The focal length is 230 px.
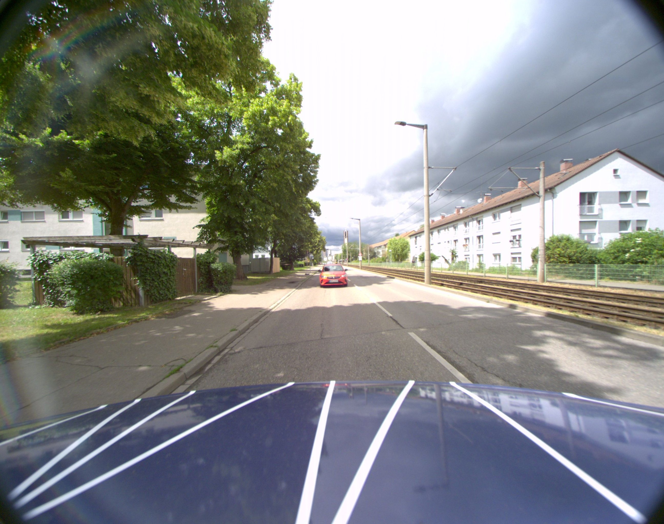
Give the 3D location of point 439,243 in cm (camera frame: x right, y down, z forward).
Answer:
(2191, -428, 4785)

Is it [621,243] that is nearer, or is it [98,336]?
[98,336]

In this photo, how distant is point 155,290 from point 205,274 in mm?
3364

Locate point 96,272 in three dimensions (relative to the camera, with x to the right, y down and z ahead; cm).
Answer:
(-650, 22, 639)

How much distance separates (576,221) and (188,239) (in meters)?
36.3

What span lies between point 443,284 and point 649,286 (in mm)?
9347

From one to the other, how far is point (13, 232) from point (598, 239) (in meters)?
54.0

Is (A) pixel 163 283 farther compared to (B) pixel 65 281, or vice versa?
(A) pixel 163 283

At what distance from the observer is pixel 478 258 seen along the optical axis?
35.0 m

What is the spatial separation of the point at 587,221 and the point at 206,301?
32.6m

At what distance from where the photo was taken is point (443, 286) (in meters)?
14.3

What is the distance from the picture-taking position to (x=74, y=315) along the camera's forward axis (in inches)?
251

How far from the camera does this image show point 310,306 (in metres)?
8.88

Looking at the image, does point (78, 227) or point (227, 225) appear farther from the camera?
point (78, 227)

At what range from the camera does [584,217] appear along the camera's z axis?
22218 millimetres

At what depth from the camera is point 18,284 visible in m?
7.72

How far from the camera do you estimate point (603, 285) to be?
38.9ft

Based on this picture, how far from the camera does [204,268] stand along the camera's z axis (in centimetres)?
1117

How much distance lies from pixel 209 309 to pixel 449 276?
21.2m

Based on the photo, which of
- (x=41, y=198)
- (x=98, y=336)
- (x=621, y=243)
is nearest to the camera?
(x=98, y=336)

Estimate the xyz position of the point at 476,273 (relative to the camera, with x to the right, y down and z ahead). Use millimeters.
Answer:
(15216, 895, 24789)

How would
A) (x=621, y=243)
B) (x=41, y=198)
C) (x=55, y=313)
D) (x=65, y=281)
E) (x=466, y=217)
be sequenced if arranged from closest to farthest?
(x=65, y=281), (x=55, y=313), (x=41, y=198), (x=621, y=243), (x=466, y=217)

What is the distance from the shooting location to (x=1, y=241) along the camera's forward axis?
2100cm
